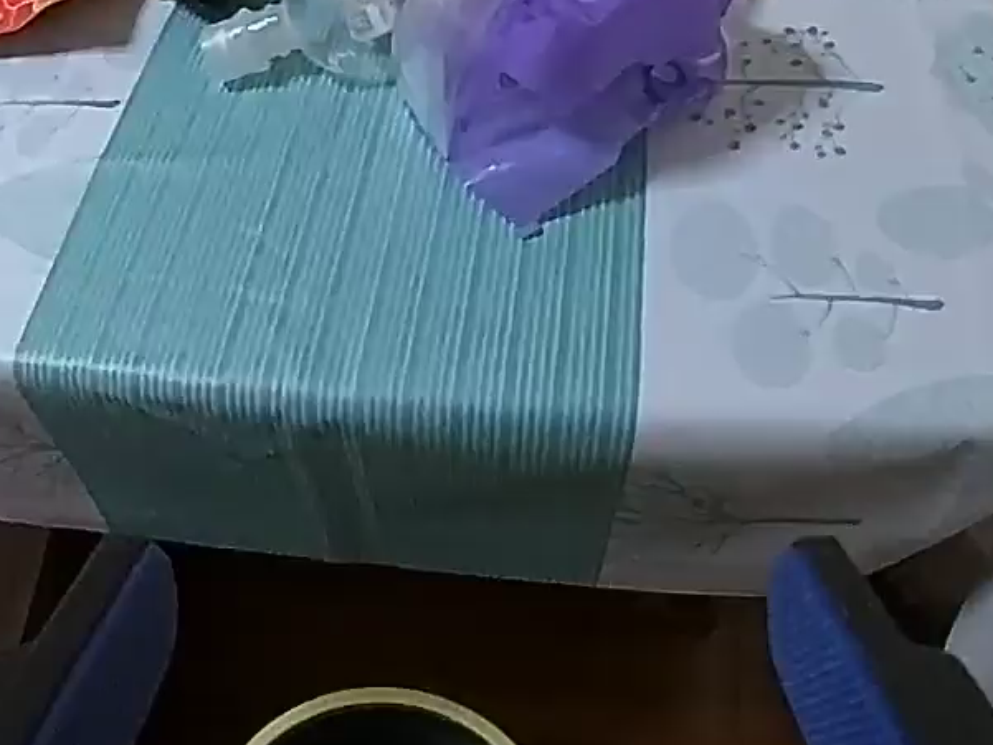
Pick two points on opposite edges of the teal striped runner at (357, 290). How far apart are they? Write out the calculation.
Real size ≈ 22.0 cm
Opposite edges: (282, 551), (408, 114)
Size in pixels = √((408 − 282)² + (551 − 114)²) = 455 px
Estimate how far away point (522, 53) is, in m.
0.402
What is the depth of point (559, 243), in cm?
42.4
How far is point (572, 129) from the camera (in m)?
0.424
